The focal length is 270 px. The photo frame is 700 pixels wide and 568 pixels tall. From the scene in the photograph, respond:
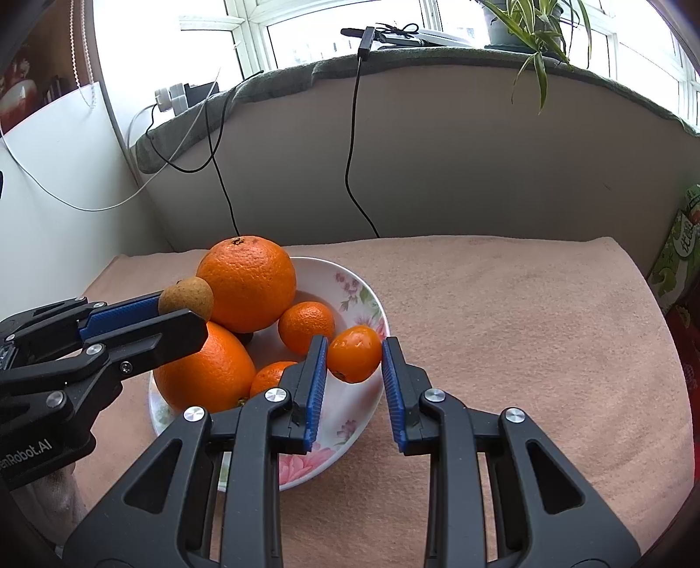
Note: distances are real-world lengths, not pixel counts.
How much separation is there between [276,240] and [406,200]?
23.9 cm

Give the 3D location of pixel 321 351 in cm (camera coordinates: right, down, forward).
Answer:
(-1.3, 3.1, 10.8)

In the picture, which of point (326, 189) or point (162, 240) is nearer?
point (326, 189)

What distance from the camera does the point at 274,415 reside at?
2.82 inches

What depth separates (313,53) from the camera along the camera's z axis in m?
0.85

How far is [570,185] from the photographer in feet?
0.98

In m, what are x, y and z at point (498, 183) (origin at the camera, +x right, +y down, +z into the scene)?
(0.211, -0.134, 0.332)

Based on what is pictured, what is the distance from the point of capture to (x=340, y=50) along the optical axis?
828 mm

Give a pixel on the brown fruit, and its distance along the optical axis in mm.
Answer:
(186,295), 100 mm

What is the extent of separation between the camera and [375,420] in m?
0.14

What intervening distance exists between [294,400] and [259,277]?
0.10m

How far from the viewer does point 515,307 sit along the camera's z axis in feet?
0.59

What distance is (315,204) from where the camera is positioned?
1.339ft

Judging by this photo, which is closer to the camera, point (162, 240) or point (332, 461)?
point (332, 461)

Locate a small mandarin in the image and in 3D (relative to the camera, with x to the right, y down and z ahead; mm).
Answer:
[354,354], at (1, 34, 113)

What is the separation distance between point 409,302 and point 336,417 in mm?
109

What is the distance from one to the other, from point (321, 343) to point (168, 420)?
132mm

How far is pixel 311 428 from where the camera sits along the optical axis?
0.07m

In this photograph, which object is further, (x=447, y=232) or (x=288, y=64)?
(x=288, y=64)
